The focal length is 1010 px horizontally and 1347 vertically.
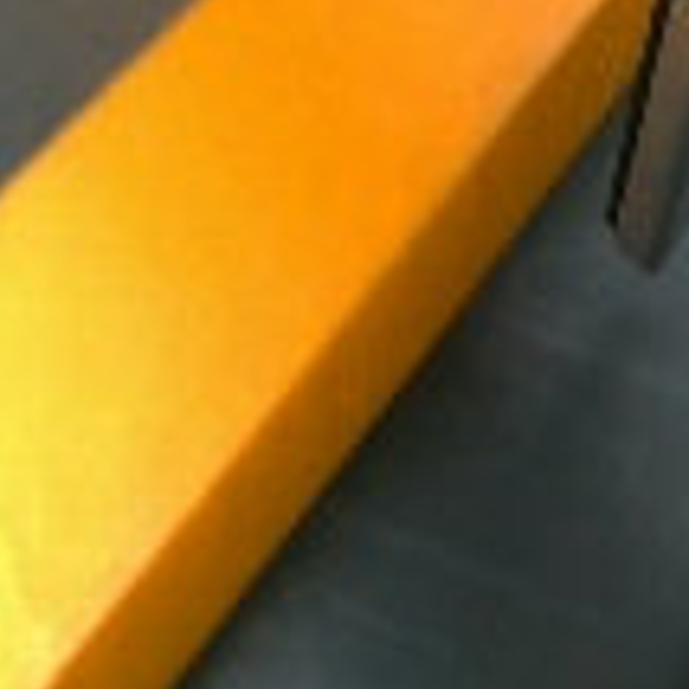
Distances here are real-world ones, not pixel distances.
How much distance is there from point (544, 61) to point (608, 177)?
0.140 feet

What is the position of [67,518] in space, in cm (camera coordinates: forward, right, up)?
(10.4, -2.8, -1.3)

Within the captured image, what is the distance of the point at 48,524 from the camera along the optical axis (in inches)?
4.09

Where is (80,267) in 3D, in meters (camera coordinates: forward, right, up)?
(0.113, -0.029, 0.007)

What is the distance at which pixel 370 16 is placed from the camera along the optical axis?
0.414 feet

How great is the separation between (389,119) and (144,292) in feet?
0.109

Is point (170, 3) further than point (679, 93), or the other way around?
point (170, 3)

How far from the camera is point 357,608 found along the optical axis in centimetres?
14.0

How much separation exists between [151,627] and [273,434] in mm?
21

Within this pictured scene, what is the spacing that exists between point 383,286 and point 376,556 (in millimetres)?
38

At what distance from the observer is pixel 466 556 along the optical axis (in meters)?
0.142

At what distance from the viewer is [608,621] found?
0.140 meters

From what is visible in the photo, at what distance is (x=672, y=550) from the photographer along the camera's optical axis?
14.3 cm

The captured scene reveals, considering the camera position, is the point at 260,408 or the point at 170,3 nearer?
the point at 260,408

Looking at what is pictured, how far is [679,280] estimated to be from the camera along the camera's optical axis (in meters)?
0.157

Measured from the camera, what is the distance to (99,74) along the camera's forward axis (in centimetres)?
16.6

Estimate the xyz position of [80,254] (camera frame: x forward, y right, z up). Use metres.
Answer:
(0.114, -0.030, 0.008)

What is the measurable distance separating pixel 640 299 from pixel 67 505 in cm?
9.2

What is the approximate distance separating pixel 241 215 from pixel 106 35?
67 mm

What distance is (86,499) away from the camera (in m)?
0.105
